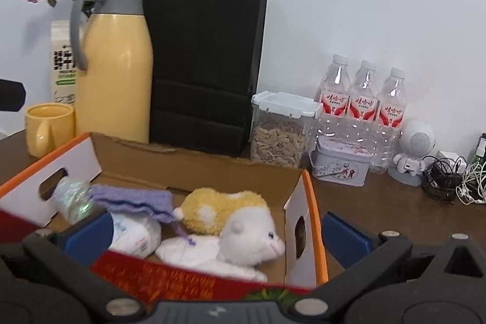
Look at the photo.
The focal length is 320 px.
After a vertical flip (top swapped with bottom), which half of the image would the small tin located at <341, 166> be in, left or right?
right
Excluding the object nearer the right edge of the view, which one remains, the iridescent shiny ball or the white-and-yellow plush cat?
the iridescent shiny ball
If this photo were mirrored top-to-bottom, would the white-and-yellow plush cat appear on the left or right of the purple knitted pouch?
right
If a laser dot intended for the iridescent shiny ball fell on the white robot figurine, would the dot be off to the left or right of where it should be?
right
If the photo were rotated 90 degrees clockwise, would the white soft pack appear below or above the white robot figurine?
above
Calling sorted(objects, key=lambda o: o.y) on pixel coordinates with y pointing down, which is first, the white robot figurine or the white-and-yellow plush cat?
the white robot figurine
